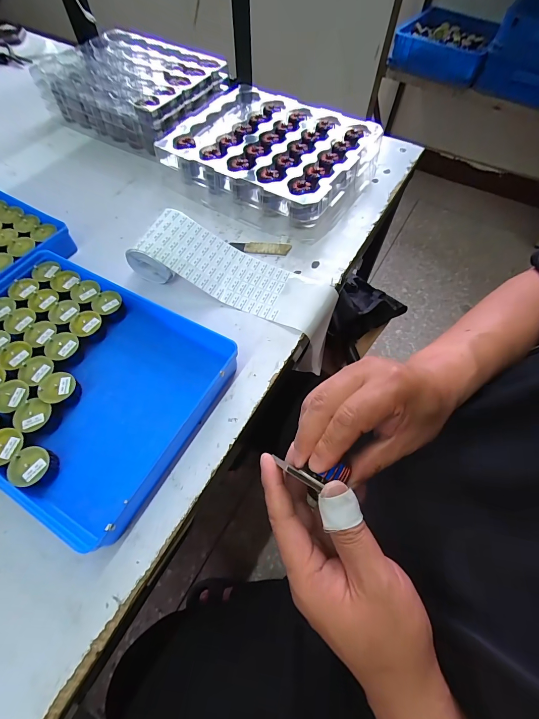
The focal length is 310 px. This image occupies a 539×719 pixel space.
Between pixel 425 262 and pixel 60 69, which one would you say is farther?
pixel 425 262

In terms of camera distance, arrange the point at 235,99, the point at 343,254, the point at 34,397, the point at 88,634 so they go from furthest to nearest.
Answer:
1. the point at 235,99
2. the point at 343,254
3. the point at 34,397
4. the point at 88,634

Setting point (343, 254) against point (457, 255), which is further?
point (457, 255)

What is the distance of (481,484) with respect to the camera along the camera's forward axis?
0.733ft

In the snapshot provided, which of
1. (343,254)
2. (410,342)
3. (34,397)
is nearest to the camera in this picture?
(34,397)

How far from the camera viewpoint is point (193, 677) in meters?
0.40

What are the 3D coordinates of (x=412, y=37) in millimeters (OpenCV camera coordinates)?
(512, -1153, 1122)

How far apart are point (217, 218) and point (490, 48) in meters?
1.33

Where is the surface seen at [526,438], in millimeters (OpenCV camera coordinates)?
(171, 52, 208)

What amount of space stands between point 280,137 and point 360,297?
1.323 ft

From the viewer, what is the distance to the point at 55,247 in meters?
0.45

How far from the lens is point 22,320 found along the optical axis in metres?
0.37

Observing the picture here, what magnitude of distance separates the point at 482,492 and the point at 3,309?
523 millimetres

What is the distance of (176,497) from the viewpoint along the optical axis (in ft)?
1.00

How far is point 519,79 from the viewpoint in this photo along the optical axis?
105.8 cm

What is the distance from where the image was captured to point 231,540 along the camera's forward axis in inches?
36.46

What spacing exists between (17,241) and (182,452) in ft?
1.27

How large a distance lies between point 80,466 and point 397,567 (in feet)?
0.97

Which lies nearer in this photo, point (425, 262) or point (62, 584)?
point (62, 584)

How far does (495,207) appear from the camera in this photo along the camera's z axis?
1.67 metres

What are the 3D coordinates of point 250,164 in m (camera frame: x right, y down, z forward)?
(-0.029, -0.302, 0.486)

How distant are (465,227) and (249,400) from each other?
1795 millimetres

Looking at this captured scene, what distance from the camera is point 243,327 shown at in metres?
0.41
